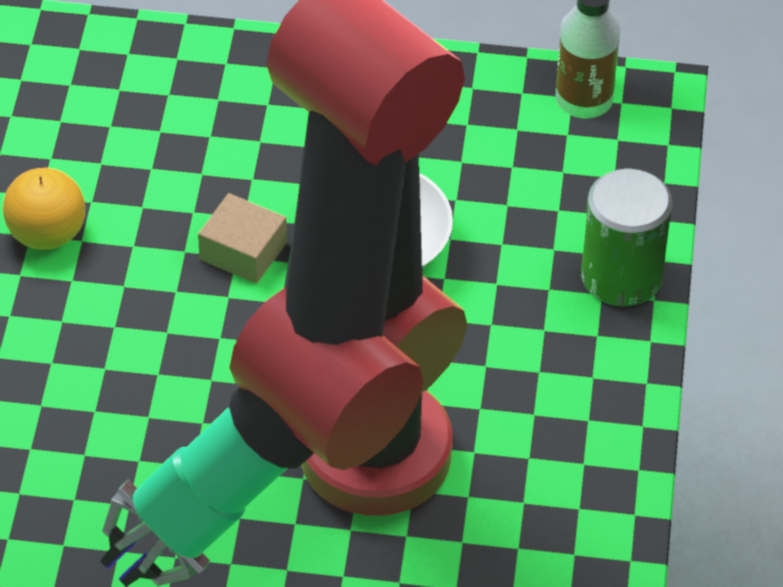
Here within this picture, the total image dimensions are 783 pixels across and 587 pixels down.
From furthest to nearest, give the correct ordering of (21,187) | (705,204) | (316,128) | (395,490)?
(705,204), (21,187), (395,490), (316,128)

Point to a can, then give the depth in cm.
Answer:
[625,237], 267.4 cm

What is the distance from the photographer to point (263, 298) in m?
2.75

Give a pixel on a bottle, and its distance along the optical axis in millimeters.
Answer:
(587, 59), 2835 millimeters

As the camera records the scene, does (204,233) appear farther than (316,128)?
Yes

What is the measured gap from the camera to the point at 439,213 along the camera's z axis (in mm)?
2782

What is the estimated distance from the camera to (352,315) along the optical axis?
2259 millimetres

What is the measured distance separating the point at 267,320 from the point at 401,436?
321 millimetres

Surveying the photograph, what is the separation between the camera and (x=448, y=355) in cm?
250.3

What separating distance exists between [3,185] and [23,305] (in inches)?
5.75

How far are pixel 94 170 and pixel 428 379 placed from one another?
0.50 m

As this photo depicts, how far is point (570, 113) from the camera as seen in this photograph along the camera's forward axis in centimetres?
289.9

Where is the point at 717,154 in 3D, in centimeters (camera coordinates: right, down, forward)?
(40.9, -17.5, 383.8)

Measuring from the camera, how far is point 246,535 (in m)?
2.59

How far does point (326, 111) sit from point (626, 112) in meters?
0.73

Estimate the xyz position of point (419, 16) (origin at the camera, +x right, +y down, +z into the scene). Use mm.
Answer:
(36, -361, 3984)

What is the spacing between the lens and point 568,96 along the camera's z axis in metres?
2.88

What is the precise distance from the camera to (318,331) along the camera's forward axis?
2.26 metres
